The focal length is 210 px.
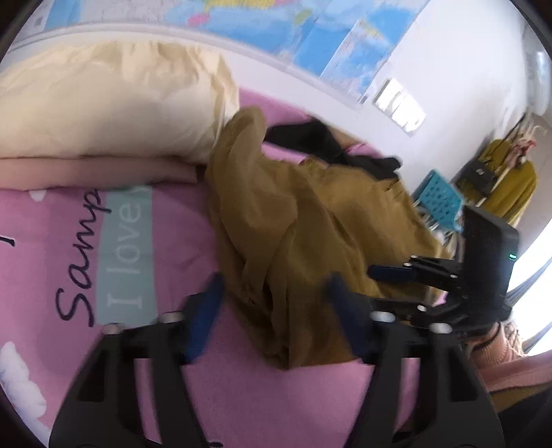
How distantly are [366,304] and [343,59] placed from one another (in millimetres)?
462

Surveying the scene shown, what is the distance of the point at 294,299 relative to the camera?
11.8 cm

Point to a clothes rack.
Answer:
(500, 172)

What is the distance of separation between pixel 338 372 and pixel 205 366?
4.53 inches

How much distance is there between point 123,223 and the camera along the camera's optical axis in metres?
0.149

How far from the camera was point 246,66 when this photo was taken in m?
0.307

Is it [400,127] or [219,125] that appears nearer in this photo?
[219,125]

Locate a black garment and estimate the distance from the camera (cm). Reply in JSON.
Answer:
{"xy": [310, 137], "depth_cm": 43.2}

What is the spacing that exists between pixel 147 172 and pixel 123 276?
3.65 inches

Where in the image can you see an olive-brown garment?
(310,224)

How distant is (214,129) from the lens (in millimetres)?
189

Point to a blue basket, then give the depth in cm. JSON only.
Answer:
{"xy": [438, 196], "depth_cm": 74.2}

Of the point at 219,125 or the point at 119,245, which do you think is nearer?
the point at 119,245

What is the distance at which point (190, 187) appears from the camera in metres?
0.209

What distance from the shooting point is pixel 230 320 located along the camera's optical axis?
148 millimetres

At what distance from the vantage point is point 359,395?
139 mm

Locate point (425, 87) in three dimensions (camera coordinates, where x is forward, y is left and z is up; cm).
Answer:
(41.4, -44.0, 40.1)

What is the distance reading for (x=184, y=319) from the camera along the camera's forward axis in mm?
71

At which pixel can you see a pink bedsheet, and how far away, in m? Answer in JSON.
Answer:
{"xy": [179, 248], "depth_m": 0.164}

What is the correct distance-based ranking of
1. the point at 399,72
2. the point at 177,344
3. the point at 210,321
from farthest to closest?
1. the point at 399,72
2. the point at 210,321
3. the point at 177,344

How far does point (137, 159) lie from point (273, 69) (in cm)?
31.4

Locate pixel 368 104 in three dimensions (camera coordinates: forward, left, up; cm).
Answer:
(43.8, -23.4, 29.9)

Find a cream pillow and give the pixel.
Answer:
(103, 103)
